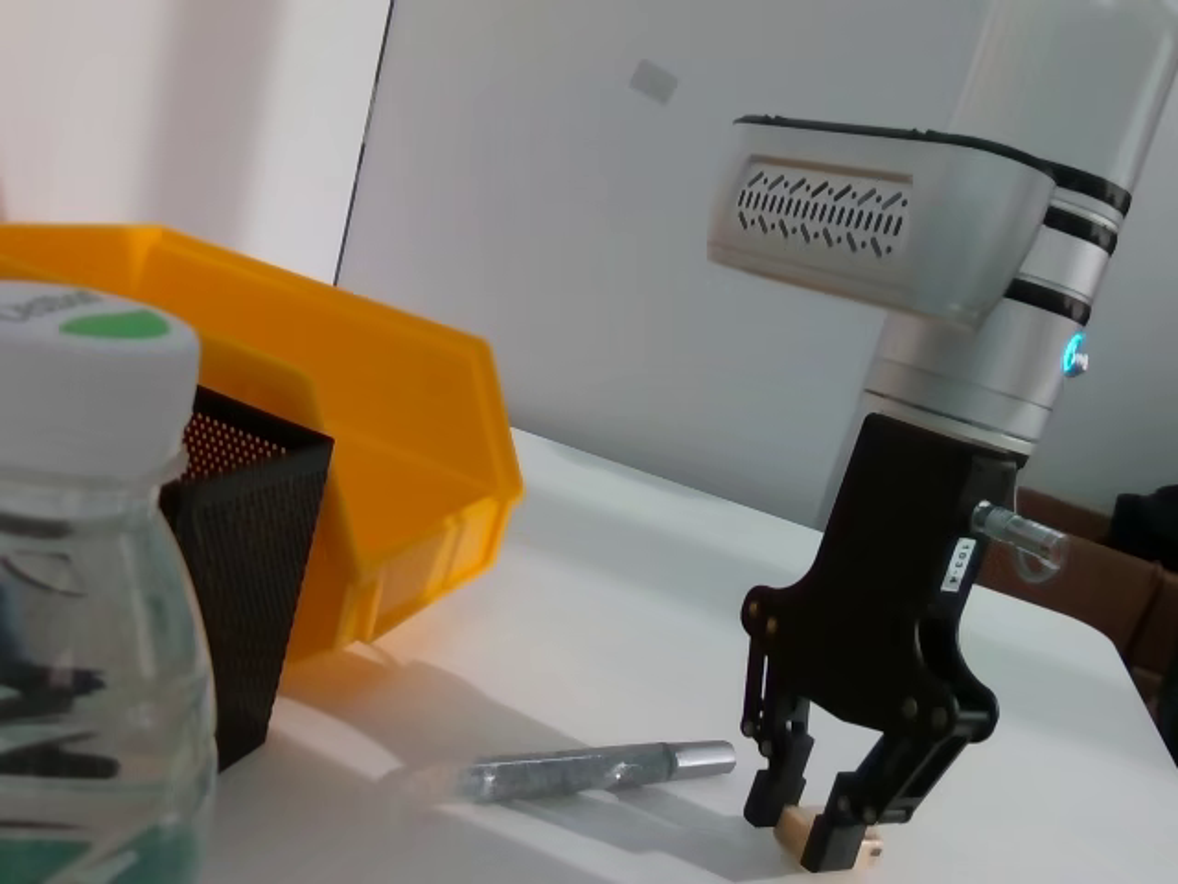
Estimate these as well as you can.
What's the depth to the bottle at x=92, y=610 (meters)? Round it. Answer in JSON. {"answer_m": 0.15}
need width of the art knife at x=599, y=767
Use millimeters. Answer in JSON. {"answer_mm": 15}
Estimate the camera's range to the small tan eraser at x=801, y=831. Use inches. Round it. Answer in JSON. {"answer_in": 15}
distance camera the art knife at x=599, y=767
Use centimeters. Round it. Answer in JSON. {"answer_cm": 40}
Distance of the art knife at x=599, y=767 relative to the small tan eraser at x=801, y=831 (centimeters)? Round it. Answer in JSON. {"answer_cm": 7}
